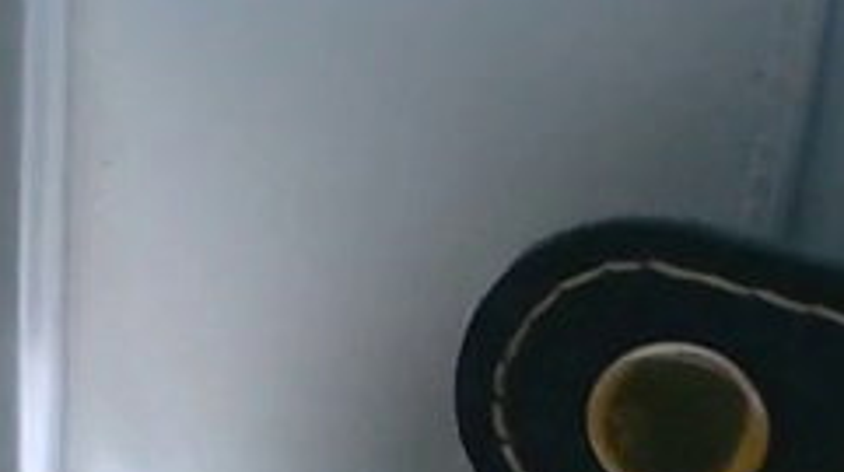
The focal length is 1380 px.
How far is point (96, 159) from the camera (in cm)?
11.1
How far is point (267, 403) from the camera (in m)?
0.11
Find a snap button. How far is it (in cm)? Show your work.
Pixel: (681, 421)
Edges: (586, 424), (768, 424)
Size in the image = 768 - 586 = 182 px
Actual size ≈ 1.0 cm
Depth = focal length * actual size / size in the image = 1380 * 1.0 / 182 = 7.6 cm
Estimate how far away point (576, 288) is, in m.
0.08
